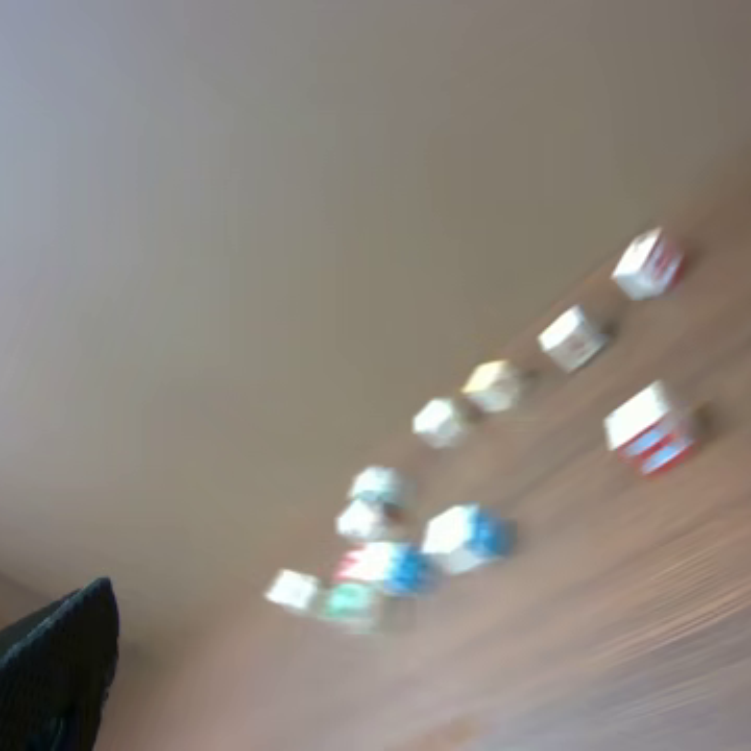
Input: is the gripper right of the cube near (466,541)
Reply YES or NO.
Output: NO
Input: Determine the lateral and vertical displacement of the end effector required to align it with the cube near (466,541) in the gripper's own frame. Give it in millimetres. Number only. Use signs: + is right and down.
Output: [12, 205]
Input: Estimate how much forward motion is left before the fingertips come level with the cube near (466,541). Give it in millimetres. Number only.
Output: 277
